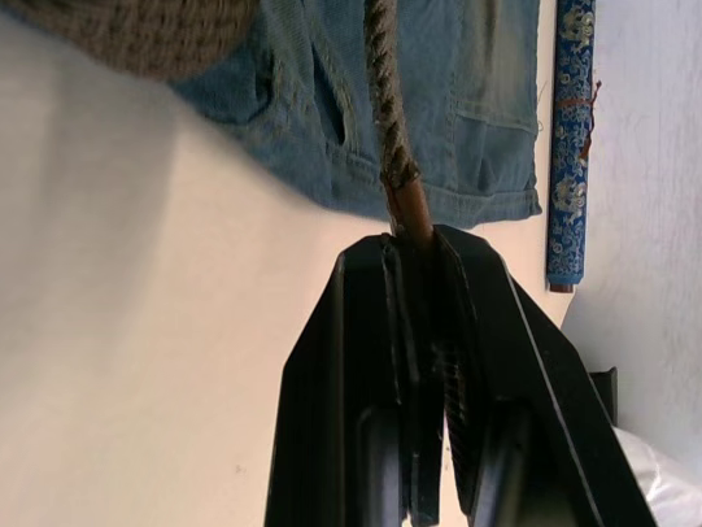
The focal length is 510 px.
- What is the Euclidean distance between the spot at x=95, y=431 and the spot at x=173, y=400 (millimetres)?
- Estimated: 24 millimetres.
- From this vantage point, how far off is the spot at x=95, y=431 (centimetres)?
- 13.3 centimetres or so.
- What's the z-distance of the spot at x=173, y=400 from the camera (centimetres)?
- I'd estimate 15.3 centimetres.
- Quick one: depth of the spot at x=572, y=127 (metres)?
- Maybe 0.586 metres.
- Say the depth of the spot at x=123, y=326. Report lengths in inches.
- 5.4 inches or so.
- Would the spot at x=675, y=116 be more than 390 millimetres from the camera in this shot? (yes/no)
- yes
